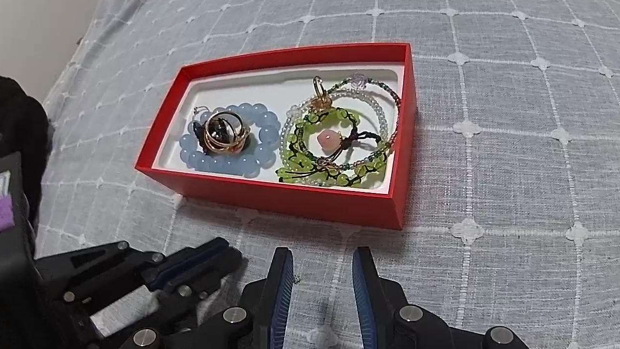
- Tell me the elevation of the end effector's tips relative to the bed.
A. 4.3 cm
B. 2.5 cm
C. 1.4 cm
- A
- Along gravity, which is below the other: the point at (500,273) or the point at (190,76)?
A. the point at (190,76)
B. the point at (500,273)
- B
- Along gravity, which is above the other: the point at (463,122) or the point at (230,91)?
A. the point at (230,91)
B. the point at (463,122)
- A
